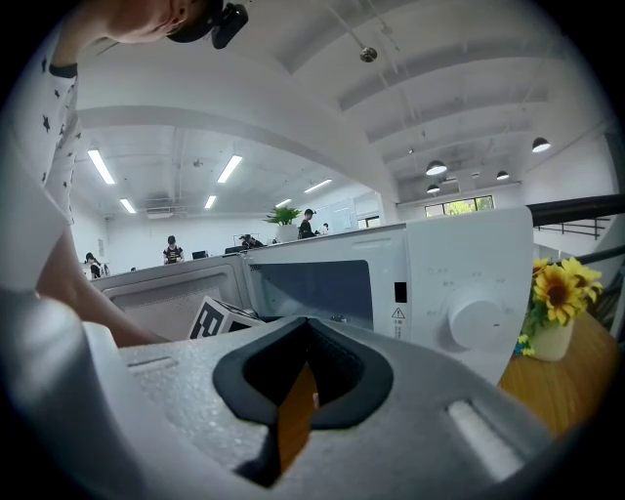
Input: Camera-to-point at (198, 195) range?
Output: about 4.30 m
Input: distance from camera to the point at (199, 226)?
Output: about 4.64 m
Input: Assess if the point at (253, 164) is at a larger distance from the camera than the point at (357, 259). True or false?
Output: true
Input: How far from the point at (264, 143) is the point at (253, 164)?
Output: about 2.74 m
Input: What distance separates the point at (264, 143) from the camera?
Output: about 1.38 m
Input: Measured from the camera, is the point at (350, 160) farther than the point at (284, 196)? True or false?
Output: false
Input: In the actual world, the point at (350, 160) is how far from the point at (199, 226)?
Output: about 5.34 m
